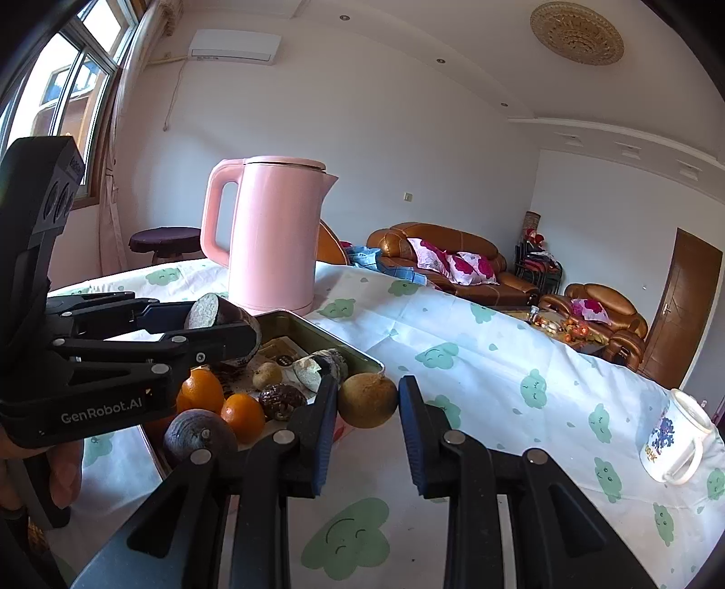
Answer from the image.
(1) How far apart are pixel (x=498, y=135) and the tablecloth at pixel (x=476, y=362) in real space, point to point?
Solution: Around 4.063 m
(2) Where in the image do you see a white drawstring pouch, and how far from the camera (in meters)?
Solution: White drawstring pouch not found
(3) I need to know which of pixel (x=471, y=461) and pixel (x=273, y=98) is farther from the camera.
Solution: Pixel (x=273, y=98)
